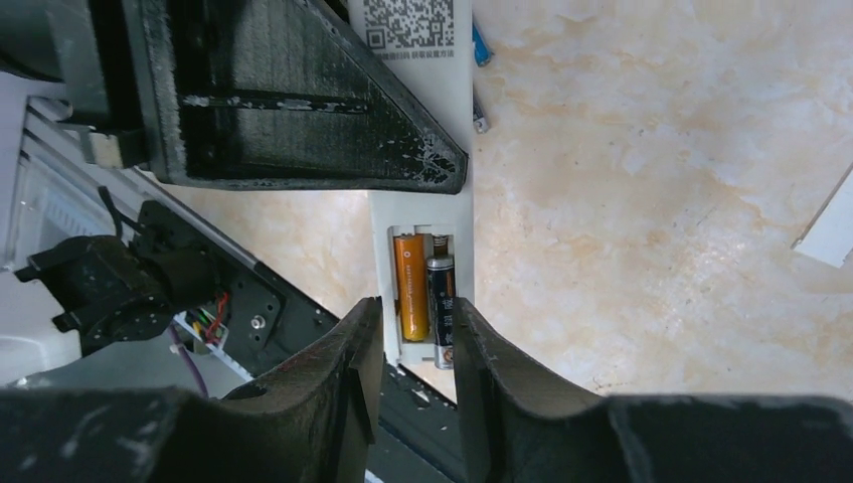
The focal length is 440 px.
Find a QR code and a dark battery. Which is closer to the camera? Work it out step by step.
QR code: at (409, 24), depth ~ 12.2 cm
Dark battery: at (440, 264), depth ~ 15.2 cm
Compare the depths: 12.2 < 15.2
Answer: QR code
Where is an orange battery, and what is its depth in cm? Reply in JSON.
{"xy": [409, 261], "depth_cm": 15.4}
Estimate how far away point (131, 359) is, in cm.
53.0
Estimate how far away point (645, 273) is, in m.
0.31
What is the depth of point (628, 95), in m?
0.29
